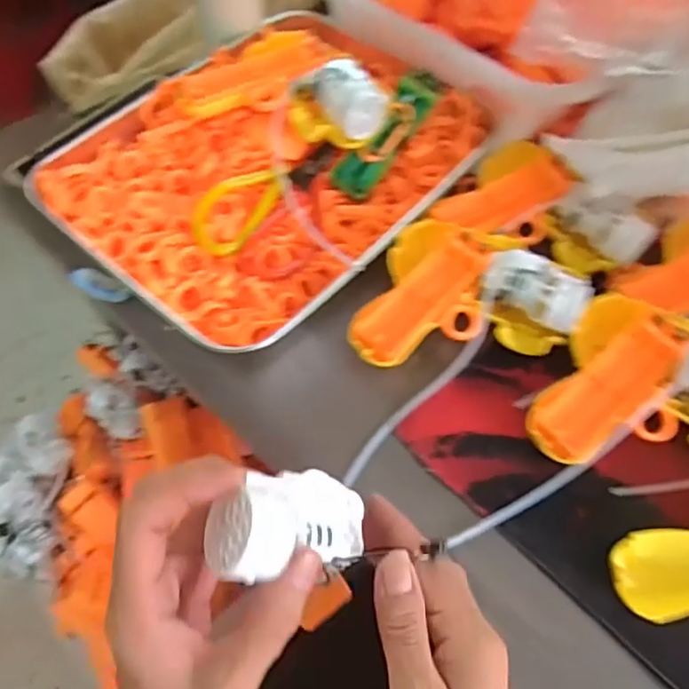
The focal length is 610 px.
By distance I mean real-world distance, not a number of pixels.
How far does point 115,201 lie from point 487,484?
1.083 ft

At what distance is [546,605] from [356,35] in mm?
482

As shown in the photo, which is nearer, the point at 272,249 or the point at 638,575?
the point at 638,575

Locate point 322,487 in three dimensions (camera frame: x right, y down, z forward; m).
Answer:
(-0.010, 0.063, 0.266)

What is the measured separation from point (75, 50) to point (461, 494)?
645 millimetres

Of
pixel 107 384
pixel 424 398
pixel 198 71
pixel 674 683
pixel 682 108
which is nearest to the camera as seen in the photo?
pixel 674 683

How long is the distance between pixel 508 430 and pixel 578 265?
143 millimetres

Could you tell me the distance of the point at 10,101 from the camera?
1.595m

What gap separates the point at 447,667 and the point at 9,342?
1.219 meters

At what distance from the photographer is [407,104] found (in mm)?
470

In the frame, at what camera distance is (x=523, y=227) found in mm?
458

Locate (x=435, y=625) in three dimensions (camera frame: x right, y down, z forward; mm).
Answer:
(38, 117, 253)

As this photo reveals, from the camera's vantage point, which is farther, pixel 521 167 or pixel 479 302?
pixel 521 167

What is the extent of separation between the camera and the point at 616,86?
0.450 metres

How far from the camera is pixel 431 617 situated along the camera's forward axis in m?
0.255

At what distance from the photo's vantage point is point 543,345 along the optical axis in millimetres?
400

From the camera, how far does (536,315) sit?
0.403 meters

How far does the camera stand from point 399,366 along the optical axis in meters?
0.409

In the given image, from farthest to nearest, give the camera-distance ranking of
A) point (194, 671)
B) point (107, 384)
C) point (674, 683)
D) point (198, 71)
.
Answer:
point (107, 384), point (198, 71), point (674, 683), point (194, 671)

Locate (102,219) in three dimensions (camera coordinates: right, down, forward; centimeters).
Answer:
(-17.7, -9.1, 44.3)

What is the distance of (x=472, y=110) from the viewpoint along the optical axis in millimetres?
490

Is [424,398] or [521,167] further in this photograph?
[521,167]

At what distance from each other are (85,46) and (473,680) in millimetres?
736
